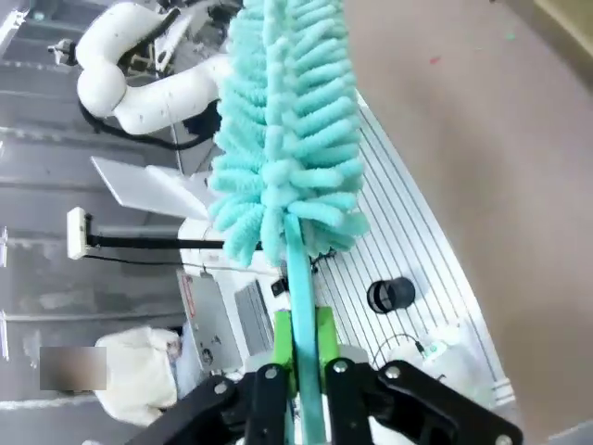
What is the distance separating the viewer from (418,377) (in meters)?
0.094

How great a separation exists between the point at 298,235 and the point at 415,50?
68.4 centimetres

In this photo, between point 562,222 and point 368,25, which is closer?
point 562,222

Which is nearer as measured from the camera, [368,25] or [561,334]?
[561,334]

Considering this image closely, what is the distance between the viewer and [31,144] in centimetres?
242.7

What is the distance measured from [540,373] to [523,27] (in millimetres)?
636

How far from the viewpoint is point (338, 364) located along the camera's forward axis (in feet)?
0.347

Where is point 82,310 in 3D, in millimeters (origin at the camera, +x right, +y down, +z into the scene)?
(-1586, 598, 2062)

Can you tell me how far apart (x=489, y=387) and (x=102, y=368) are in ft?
4.933

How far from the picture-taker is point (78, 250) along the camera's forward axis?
397 millimetres

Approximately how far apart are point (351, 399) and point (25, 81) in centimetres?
430.6

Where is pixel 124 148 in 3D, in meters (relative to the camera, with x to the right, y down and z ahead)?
(-1.822, -0.846, 3.143)

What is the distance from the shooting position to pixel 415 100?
64.0 centimetres

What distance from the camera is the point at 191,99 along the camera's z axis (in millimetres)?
685

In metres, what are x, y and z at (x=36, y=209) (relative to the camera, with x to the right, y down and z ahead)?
(-2.226, -0.170, 2.243)

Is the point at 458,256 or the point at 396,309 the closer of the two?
the point at 458,256

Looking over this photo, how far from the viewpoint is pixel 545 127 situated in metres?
0.447

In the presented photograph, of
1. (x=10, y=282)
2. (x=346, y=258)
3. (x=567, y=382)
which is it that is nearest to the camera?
(x=567, y=382)

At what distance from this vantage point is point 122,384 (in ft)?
4.183

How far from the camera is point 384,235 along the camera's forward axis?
84.8 cm

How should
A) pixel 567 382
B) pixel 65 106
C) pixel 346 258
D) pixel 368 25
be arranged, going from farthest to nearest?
1. pixel 65 106
2. pixel 346 258
3. pixel 368 25
4. pixel 567 382

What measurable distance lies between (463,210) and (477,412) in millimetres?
562

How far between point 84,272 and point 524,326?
271.8cm
